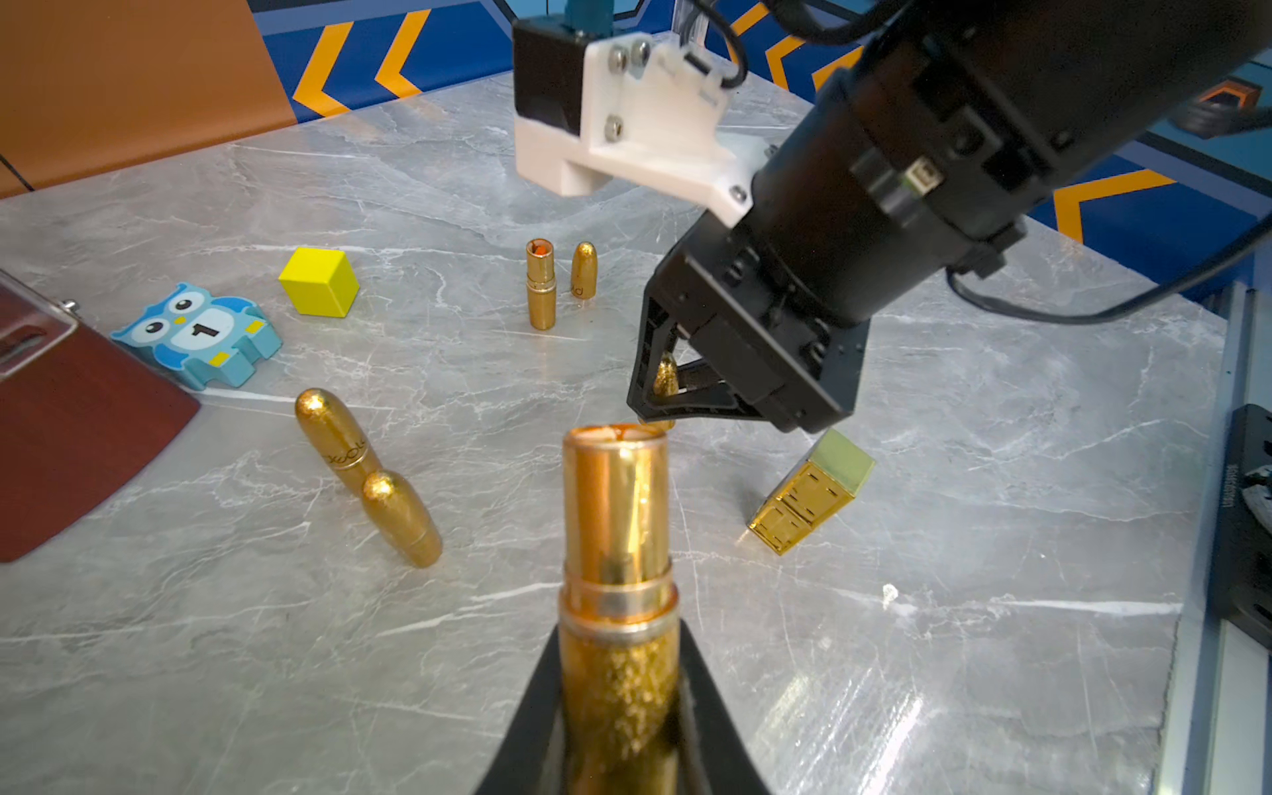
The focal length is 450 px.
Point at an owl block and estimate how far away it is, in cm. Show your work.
Position in the image: (196, 335)
Edge pixels: (175, 374), (222, 296)
Span in the image = √((222 - 175)² + (374 - 296)²) = 91 px
Actual span ≈ 5.2 cm
Distance = focal length × actual span / span in the image = 450 × 5.2 / 91 = 25.7 cm
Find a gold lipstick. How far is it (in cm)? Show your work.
Position in the image: (620, 600)
Edge pixels: (558, 609), (678, 609)
Span in the image = 678 - 558 = 120 px
Actual span ≈ 1.8 cm
Distance = focal length × actual span / span in the image = 450 × 1.8 / 120 = 6.8 cm
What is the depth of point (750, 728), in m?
0.20
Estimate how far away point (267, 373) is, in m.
0.27
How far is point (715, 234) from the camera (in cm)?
12.9
